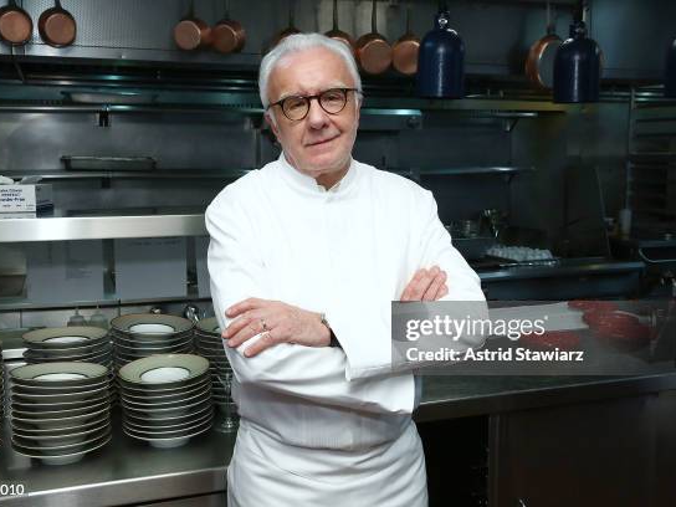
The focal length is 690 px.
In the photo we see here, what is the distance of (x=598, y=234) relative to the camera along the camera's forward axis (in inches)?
199

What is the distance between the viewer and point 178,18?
3501 millimetres

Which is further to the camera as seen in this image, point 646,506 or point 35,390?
point 646,506

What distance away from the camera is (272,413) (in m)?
1.53

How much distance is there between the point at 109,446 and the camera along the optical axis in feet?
5.57

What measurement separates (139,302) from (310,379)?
272 centimetres

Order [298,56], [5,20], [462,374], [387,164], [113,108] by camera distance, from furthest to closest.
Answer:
[387,164]
[113,108]
[5,20]
[462,374]
[298,56]

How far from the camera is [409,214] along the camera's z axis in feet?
5.76

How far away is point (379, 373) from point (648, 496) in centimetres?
125

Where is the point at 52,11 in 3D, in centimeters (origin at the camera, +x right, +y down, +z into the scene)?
(-130, -110, 312)

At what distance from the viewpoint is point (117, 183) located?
4.42 m

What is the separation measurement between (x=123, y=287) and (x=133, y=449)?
0.92m

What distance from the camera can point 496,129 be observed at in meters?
5.36

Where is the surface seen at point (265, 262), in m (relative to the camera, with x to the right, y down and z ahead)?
(-0.17, 0.02, 1.60)

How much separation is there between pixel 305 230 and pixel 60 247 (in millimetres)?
1391

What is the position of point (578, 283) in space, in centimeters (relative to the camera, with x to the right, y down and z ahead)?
(159, 20, 462)

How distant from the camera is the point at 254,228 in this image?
1615 mm

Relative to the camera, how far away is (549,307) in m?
2.61

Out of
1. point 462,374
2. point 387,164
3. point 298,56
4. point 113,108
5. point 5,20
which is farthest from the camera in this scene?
point 387,164

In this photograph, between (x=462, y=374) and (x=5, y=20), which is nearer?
(x=462, y=374)

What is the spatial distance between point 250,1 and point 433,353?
2.75m

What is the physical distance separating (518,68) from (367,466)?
3.23 metres

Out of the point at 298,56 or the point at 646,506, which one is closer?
the point at 298,56
